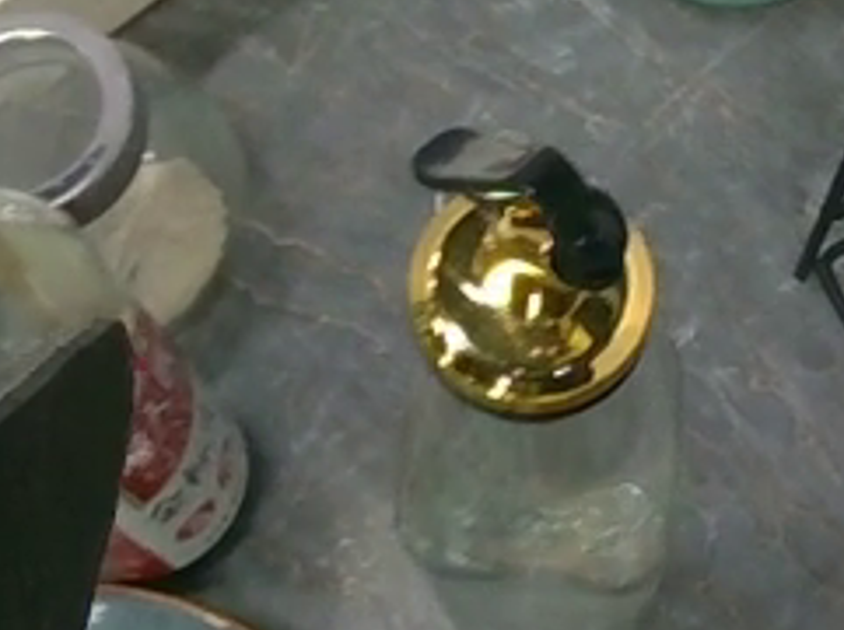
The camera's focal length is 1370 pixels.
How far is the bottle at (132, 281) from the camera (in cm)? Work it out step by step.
Actual size ≈ 16.1 cm
Edges: (8, 18), (240, 508)
Size in pixels = √((240 − 8)² + (508 − 18)²) = 542 px
Distance = focal length × actual size / size in pixels = 1370 × 16.1 / 542 = 40.7 cm
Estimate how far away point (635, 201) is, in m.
0.49
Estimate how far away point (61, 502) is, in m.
0.13
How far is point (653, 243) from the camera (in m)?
0.48
